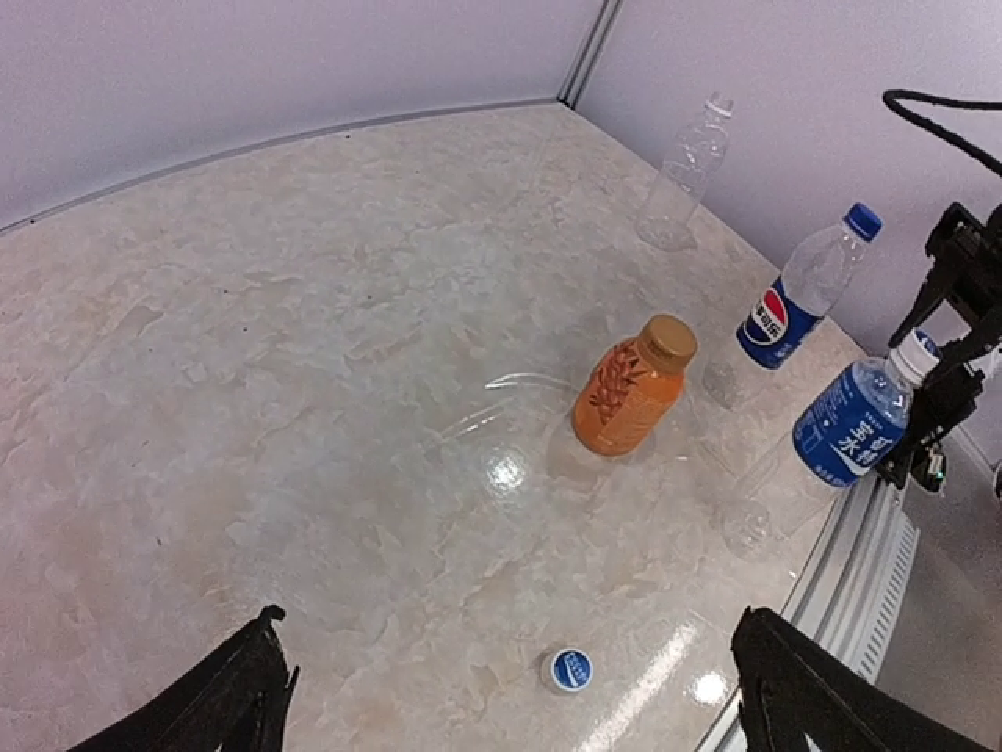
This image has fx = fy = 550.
[request] How do the golden-brown cap and the blue label located at <777, 325> compare, which is closer to the camera? Return JSON.
[reply] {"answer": "golden-brown cap"}
[request] From this photo, how wide is the bottle located at <634, 384> in millimetres? Return JSON.
[reply] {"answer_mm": 60}
[request] will need to grip the golden-brown cap, how wide is it
Report lengths in millimetres. Return JSON.
[reply] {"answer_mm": 40}
[request] What distance separates the bottle located at <634, 384> from the camera in millimetres? Return JSON.
[reply] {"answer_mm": 377}
